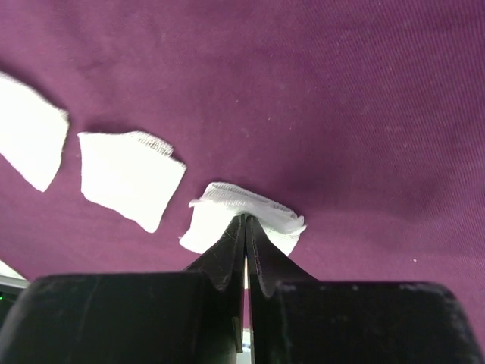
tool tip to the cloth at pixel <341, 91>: 81 millimetres
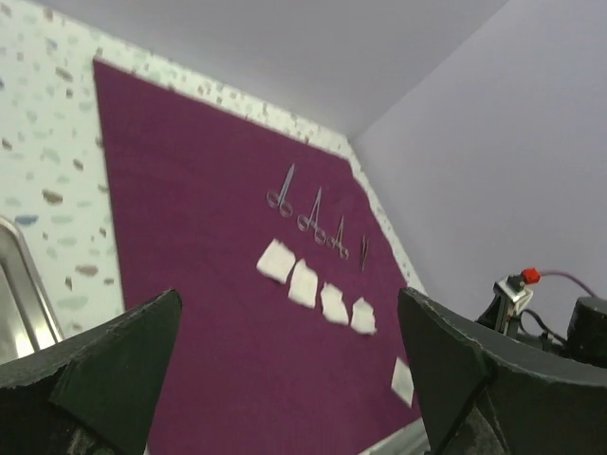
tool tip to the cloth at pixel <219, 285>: 338 millimetres
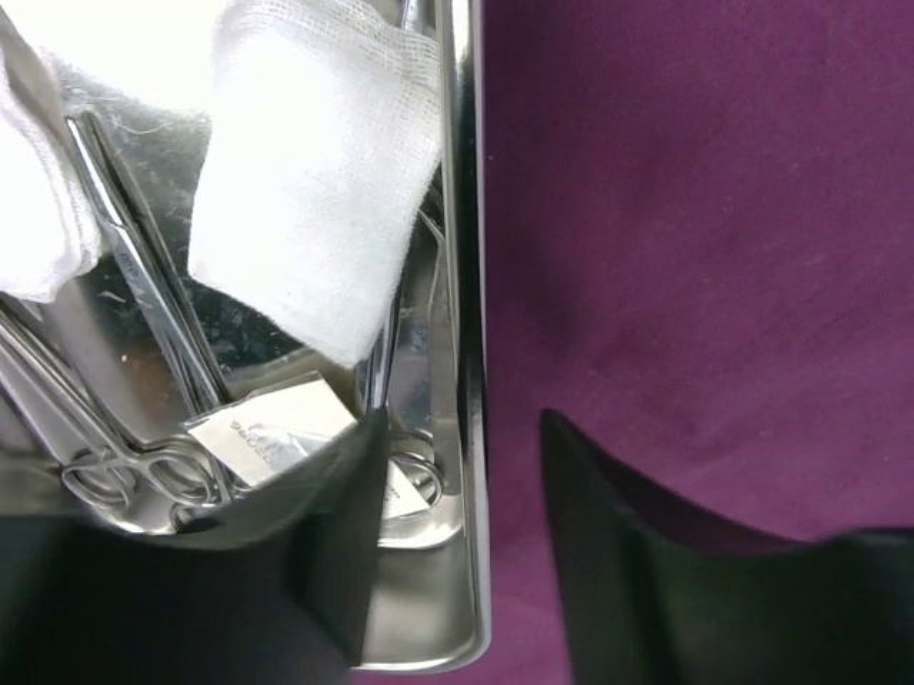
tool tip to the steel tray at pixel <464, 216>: 68 millimetres
